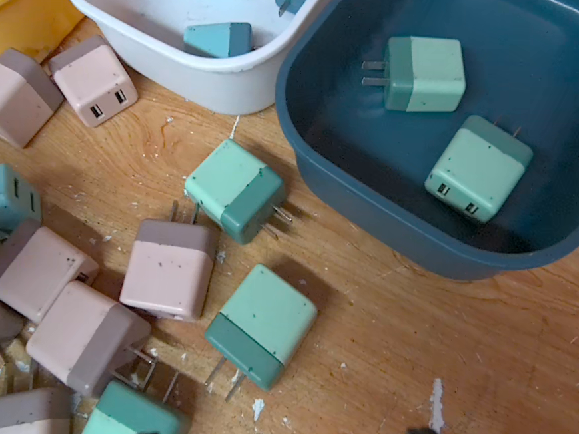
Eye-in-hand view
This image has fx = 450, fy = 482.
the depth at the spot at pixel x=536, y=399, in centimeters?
The depth is 23 cm.
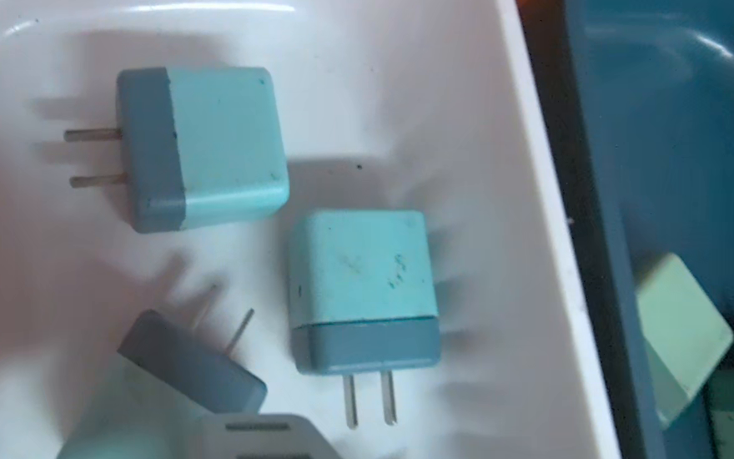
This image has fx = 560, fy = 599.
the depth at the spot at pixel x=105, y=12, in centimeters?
The depth is 17 cm.
